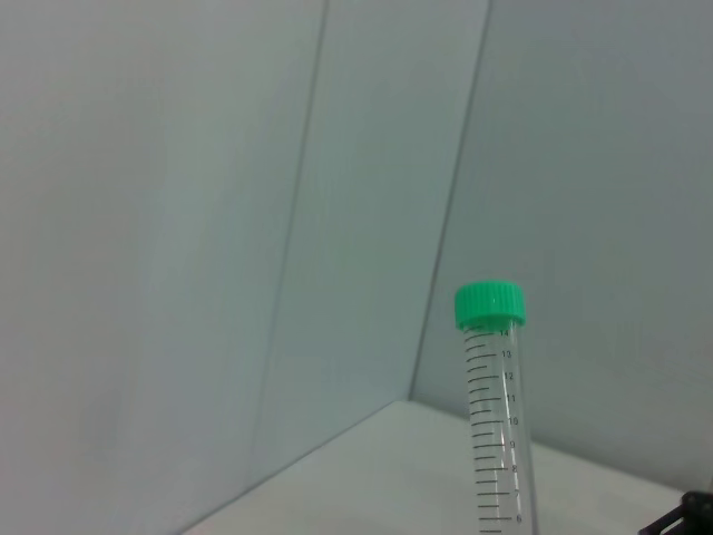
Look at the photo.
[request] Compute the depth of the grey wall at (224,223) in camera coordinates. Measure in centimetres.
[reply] 50.4 centimetres
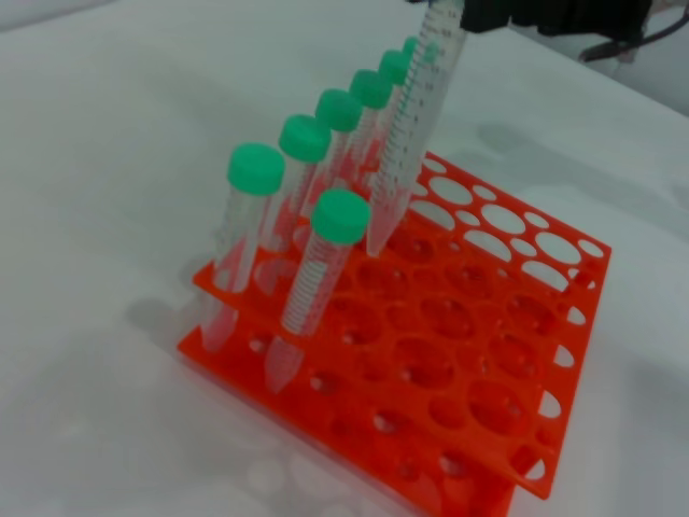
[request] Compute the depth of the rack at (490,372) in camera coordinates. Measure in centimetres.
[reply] 29.4 centimetres
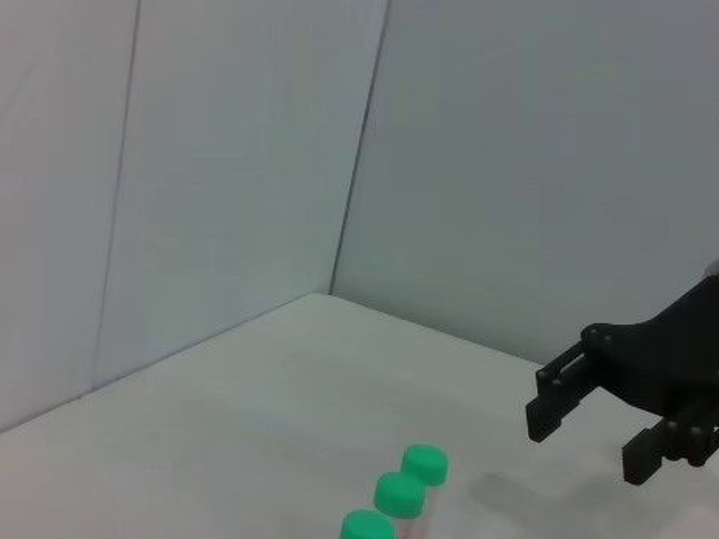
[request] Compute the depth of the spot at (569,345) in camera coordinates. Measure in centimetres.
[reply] 94.9 centimetres
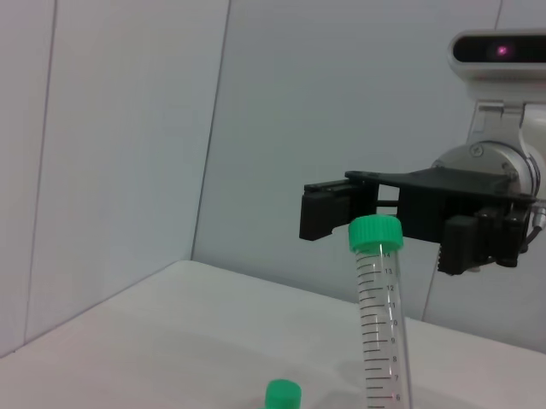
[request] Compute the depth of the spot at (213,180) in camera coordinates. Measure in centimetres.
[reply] 86.6 centimetres
